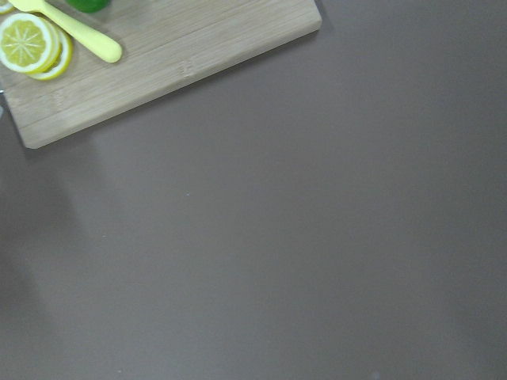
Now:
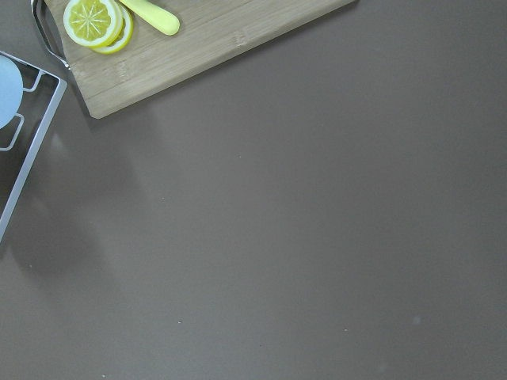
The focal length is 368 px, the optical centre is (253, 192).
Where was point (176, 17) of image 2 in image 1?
[118, 44]
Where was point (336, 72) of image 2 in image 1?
[290, 107]
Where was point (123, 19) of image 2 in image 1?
[60, 44]
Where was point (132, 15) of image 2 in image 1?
[71, 39]
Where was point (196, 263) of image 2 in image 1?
[136, 306]
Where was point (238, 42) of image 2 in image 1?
[184, 72]
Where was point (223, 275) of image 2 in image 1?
[165, 320]
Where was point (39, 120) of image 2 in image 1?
out of view
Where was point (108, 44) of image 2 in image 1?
[44, 70]
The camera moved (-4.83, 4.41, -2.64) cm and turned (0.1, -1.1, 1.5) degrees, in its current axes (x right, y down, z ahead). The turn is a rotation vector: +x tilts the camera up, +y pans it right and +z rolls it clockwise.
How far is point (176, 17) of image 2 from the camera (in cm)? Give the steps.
Same point in image 1: (118, 44)
Lens distortion: small
Corrected for the turn = (118, 44) rotated by (-0.1, 1.1, -1.5) degrees = (122, 49)
Disparity in x = 122 - 176 = -54 px
Pixels from centre = 122 - 253 = -131 px
Depth = (focal length * move right - pixels from centre * move ahead) / disparity = (368 * (-4.83) - (-131) * (-2.64)) / (-54) = (-1777.44 - 345.84) / (-54) = -2123.28 / (-54) = 39.3 cm
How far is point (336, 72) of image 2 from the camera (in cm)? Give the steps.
Same point in image 1: (290, 107)
Lens distortion: small
Corrected for the turn = (290, 107) rotated by (-0.1, 1.1, -1.5) degrees = (295, 106)
Disparity in x = 295 - 336 = -41 px
Pixels from centre = 295 - 253 = 42 px
Depth = (focal length * move right - pixels from centre * move ahead) / disparity = (368 * (-4.83) - 42 * (-2.64)) / (-41) = (-1777.44 - (-110.88)) / (-41) = -1666.56 / (-41) = 40.6 cm
